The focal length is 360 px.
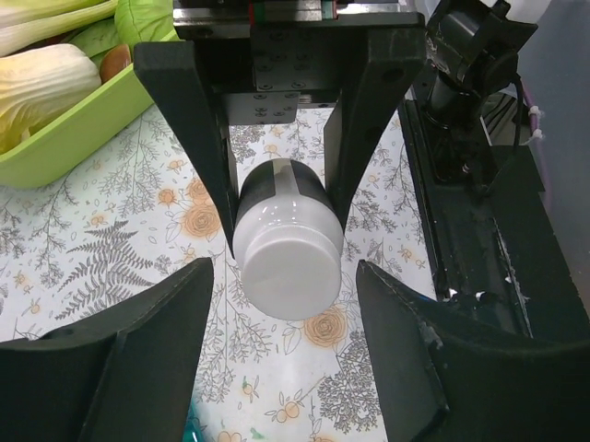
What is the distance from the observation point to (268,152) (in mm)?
434

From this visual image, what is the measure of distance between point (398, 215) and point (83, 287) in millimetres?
336

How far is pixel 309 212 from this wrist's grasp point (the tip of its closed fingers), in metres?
0.025

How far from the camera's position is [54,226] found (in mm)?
404

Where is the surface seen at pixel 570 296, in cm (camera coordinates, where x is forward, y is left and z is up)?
(33.5, -26.5, -6.7)

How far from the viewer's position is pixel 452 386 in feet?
0.213

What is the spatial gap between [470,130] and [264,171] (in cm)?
33.6

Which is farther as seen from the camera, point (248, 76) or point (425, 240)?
point (425, 240)

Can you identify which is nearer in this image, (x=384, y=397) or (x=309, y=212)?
(x=384, y=397)

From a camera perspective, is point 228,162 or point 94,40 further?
point 94,40

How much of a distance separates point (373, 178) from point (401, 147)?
5.7 centimetres

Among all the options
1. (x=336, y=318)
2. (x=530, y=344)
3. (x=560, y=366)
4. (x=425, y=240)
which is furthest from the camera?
(x=425, y=240)

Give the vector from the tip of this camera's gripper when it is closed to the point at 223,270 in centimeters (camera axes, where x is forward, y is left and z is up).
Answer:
(21.8, 6.4, -2.9)

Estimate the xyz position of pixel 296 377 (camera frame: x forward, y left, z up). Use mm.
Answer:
(317, -8, -134)

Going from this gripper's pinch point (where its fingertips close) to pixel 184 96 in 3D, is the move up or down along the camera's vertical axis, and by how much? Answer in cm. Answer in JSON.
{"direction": "up", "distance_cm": 6.5}

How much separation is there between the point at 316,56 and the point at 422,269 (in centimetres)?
27.2

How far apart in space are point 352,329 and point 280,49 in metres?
0.265

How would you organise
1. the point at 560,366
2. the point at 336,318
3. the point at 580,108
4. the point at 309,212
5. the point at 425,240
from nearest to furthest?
1. the point at 560,366
2. the point at 309,212
3. the point at 336,318
4. the point at 425,240
5. the point at 580,108

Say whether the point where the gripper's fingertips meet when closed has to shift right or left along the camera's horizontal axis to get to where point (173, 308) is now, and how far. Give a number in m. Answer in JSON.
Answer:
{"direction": "left", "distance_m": 0.030}

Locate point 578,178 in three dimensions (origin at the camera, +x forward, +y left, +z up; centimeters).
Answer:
(39.5, -32.2, 5.1)

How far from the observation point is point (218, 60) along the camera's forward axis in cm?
14.6

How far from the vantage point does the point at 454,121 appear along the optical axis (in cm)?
41.7

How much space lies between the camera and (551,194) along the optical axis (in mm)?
388

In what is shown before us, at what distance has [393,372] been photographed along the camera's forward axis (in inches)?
3.93

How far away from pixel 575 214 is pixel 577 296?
0.307 feet

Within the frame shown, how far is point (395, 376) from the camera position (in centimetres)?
9.8

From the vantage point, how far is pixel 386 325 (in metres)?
0.107
